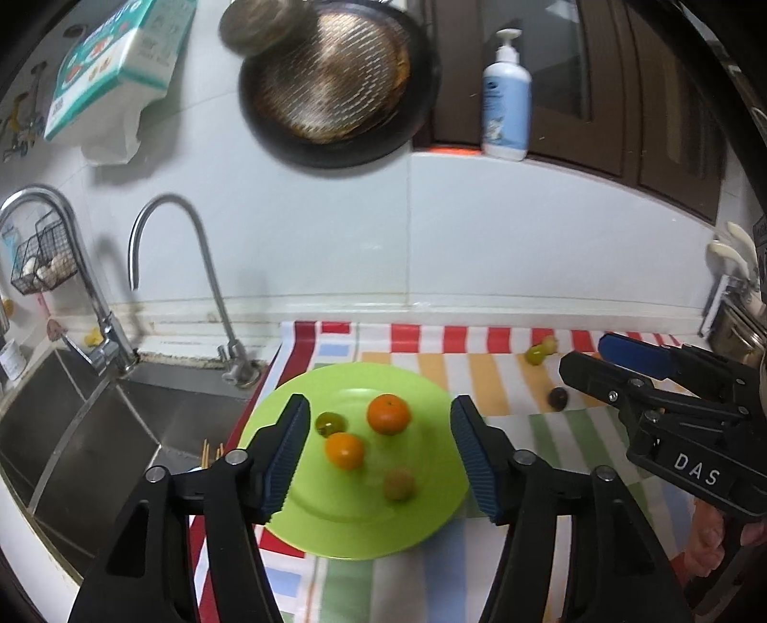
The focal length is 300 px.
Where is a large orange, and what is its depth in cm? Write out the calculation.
Location: (387, 411)
Endpoints: (370, 402), (406, 427)
Size in the image = √((406 − 370)² + (427 − 402)²) = 44 px
Physical size ≈ 4.2 cm
Distance from the camera = focal length × physical size ÷ size in the image = 300 × 4.2 ÷ 44 = 28.6 cm
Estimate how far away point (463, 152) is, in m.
0.313
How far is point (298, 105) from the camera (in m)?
0.232
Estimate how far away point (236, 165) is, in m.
0.304
